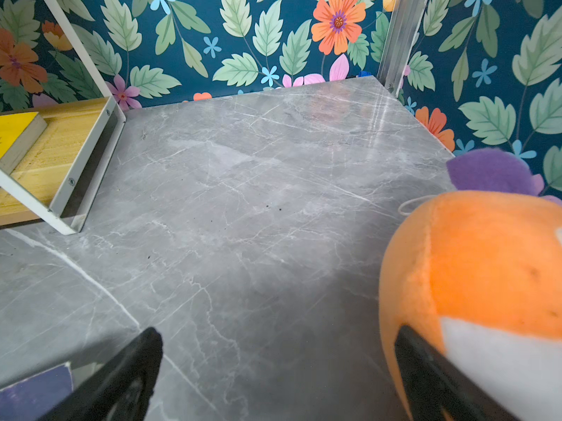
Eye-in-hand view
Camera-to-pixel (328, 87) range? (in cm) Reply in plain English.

In this image, the depth of pixel (328, 87) is roughly 38.7 cm.

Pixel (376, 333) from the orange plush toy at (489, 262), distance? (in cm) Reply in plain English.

The direct distance between pixel (376, 333) and the orange plush toy at (489, 262) works out to 10.0 cm.

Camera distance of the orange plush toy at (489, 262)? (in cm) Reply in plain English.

From the lens, the orange plush toy at (489, 262) is about 8.7 cm away.

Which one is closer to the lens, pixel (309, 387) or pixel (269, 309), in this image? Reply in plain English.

In the comparison between pixel (309, 387) and pixel (269, 309), the closer to the camera is pixel (309, 387).

